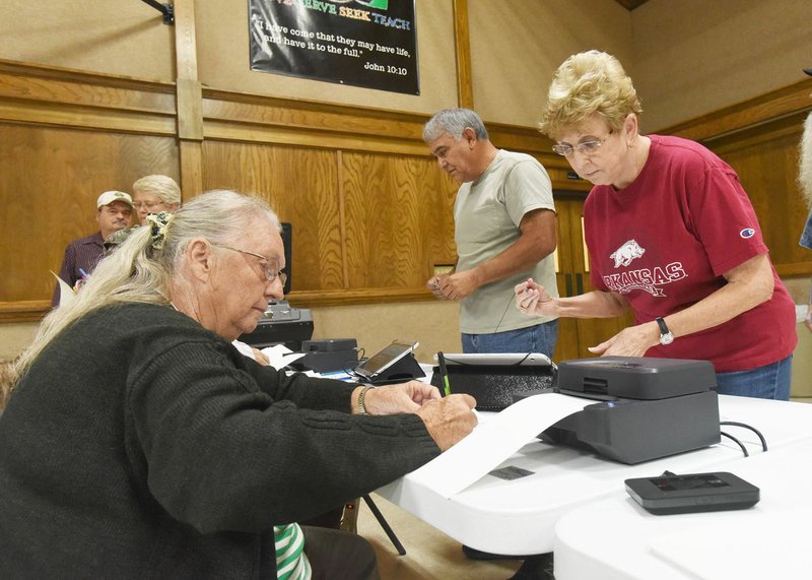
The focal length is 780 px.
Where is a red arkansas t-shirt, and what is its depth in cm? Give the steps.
Location: (685, 253)
Edges: (636, 178), (762, 365)
Span in the image = sqrt((762 - 636)**2 + (365 - 178)**2) = 225 px
Physical span ~ 51.4 cm
Depth = focal length * physical span / span in the image = 780 * 51.4 / 225 = 178.2 cm
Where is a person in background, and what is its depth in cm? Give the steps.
Location: (665, 240)
Edges: (558, 69), (771, 398)
Span in the image = sqrt((771 - 558)**2 + (398 - 69)**2) = 392 px
Physical span ~ 89.6 cm
Depth = focal length * physical span / span in the image = 780 * 89.6 / 392 = 178.3 cm
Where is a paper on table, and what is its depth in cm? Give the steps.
Location: (495, 442)
Edges: (424, 485), (577, 397)
Span in the image = sqrt((577 - 424)**2 + (485 - 397)**2) = 177 px
Physical span ~ 26.4 cm
Depth = focal length * physical span / span in the image = 780 * 26.4 / 177 = 116.3 cm
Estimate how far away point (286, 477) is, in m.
1.09
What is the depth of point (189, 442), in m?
1.07
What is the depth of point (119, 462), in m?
1.15
